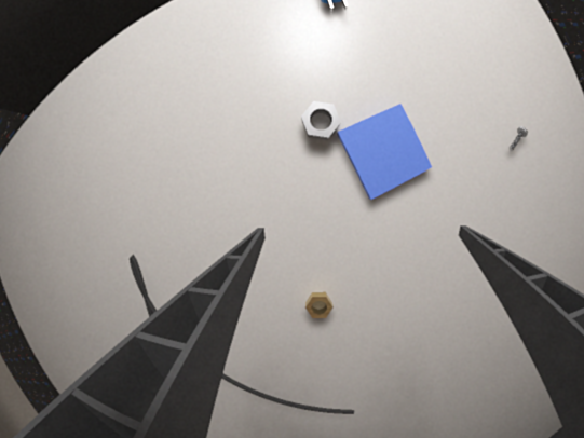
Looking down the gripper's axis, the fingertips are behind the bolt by 5.1 inches.
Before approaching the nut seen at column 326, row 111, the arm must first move 0.6 inches left and 1.6 inches up.
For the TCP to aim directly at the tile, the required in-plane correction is 1.1 inches right and 0.4 inches up.
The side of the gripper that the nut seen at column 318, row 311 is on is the left.
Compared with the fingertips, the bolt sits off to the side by 6.8 inches right.
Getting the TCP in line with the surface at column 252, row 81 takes 3.0 inches left and 2.6 inches up.
